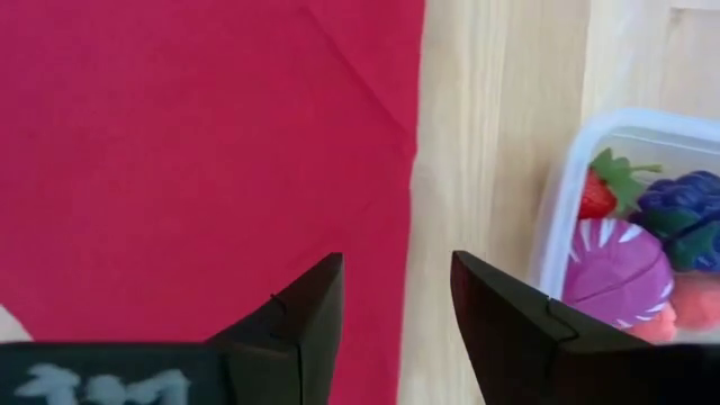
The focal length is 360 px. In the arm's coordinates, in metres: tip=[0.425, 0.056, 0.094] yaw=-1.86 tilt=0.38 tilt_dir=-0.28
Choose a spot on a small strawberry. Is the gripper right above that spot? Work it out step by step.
Small strawberry: at (602, 190)
Where the gripper would land: (381, 241)
Error right in the image ≈ 0.108 m
Error up in the image ≈ 0.028 m
Image right, in the arm's axes = (cos(yaw), sin(yaw)) = (cos(-1.86), sin(-1.86)) = (-0.285, -0.958)
Image up, in the arm's axes = (-sin(yaw), cos(yaw)) = (0.958, -0.285)
Move = error right · image right + error up · image up = 0.108 · (-0.285, -0.958) + 0.028 · (0.958, -0.285) = (-0.004, -0.111) m
New position = tip + move = (0.425, 0.056) + (-0.004, -0.111) = (0.421, -0.055) m
Length of the move = √((-0.004)² + (-0.111)²) = 0.111 m
Lined up (within 0.02 m)? 0.111 ≥ 0.02, so no
